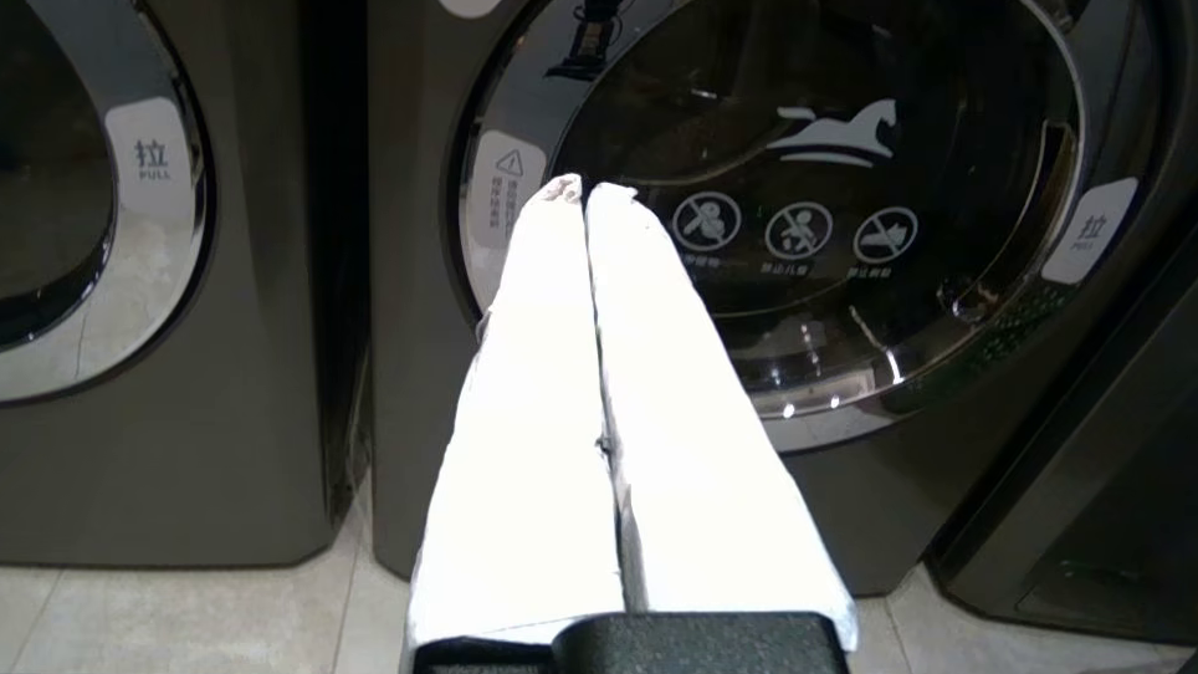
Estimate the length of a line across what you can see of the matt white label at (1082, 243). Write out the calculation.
Real size ~ 9.3 cm
Endpoints: (1062, 282), (1117, 180)
Apparent size = sqrt((1117 - 1062)**2 + (282 - 180)**2) = 116 px
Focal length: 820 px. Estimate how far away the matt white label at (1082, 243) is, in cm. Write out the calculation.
Distance from the camera = focal length * real size / apparent size = 820 * 9.3 / 116 = 65.7 cm
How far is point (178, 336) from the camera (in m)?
0.723
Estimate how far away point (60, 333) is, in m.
0.705
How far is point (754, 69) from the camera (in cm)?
57.4
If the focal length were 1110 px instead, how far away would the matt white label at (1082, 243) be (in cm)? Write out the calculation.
Distance from the camera = focal length * real size / apparent size = 1110 * 9.3 / 116 = 89.0 cm
